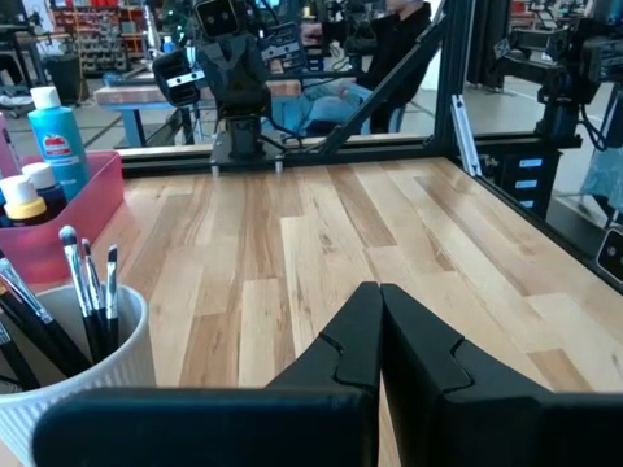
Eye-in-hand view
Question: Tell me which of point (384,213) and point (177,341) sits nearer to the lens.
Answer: Point (177,341).

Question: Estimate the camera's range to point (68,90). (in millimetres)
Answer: Approximately 4577mm.

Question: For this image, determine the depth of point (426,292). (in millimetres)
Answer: Approximately 407mm.

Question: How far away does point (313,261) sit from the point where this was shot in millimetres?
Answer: Approximately 468mm.

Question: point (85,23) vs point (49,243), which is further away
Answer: Point (85,23).

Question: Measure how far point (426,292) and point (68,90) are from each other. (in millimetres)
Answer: Approximately 5185mm.

